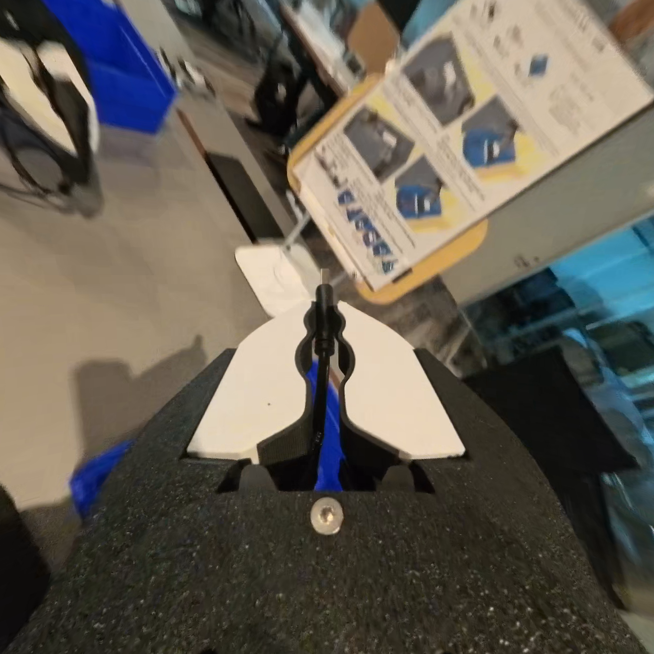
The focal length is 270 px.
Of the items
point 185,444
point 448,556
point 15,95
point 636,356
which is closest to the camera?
point 448,556

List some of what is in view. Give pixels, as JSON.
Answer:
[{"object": "USB cable", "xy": [324, 308]}]

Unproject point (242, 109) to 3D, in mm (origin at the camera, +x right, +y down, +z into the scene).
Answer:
(-716, -1828, 2310)

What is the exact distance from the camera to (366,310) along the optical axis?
2.12 meters

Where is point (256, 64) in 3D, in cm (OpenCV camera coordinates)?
(-75.6, -280.3, 293.4)

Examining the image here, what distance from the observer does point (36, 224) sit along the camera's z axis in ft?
1.17

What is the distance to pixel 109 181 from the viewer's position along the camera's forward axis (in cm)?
44.9

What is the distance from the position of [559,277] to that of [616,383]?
4.898 ft

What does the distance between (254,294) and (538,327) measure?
3.79m

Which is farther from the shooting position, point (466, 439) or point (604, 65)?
point (604, 65)

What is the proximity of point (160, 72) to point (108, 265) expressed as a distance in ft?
1.32

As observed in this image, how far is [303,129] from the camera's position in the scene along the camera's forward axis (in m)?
2.09

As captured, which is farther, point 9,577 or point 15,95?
point 15,95

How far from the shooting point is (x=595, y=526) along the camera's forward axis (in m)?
2.74

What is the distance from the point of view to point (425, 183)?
17.56 inches

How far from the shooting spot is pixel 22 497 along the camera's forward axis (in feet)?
0.82

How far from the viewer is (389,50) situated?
1.53 metres

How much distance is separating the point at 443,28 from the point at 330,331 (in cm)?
55.8
